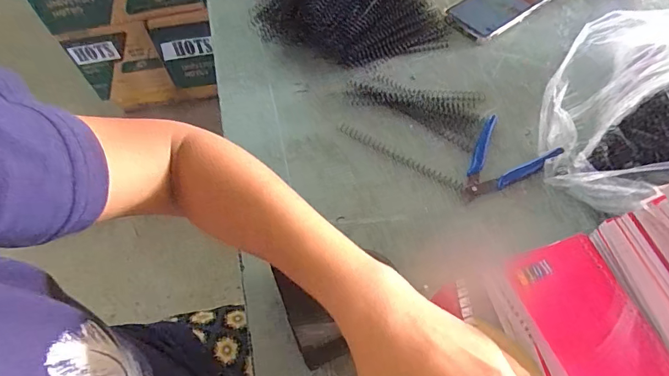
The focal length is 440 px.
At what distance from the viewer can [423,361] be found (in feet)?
0.695

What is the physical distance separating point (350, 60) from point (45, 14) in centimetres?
131.8

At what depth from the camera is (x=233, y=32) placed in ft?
2.105

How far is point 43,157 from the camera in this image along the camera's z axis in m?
0.250

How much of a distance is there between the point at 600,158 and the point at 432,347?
350mm

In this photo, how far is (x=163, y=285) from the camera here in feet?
4.668

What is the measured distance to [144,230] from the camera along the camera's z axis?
1440mm

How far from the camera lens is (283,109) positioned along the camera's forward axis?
555 millimetres

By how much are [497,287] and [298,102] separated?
0.333 metres

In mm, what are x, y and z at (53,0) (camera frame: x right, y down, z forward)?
(-870, -581, 1351)

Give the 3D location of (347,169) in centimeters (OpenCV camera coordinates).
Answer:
(1.5, -2.1, 49.1)

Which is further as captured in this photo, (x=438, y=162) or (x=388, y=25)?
(x=388, y=25)

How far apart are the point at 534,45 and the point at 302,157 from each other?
357 millimetres

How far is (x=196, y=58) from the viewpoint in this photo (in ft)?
5.013

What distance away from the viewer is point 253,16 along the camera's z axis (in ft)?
2.009

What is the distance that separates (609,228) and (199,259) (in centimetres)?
129.4

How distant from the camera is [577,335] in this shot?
328 millimetres

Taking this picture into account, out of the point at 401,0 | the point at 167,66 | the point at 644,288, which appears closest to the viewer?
the point at 644,288

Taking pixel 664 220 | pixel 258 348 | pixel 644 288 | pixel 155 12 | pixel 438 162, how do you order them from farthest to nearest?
pixel 155 12 → pixel 438 162 → pixel 258 348 → pixel 644 288 → pixel 664 220

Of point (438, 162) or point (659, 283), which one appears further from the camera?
point (438, 162)

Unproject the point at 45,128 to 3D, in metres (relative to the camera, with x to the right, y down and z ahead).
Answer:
(-0.171, -0.035, 0.258)

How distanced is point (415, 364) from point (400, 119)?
0.362 metres
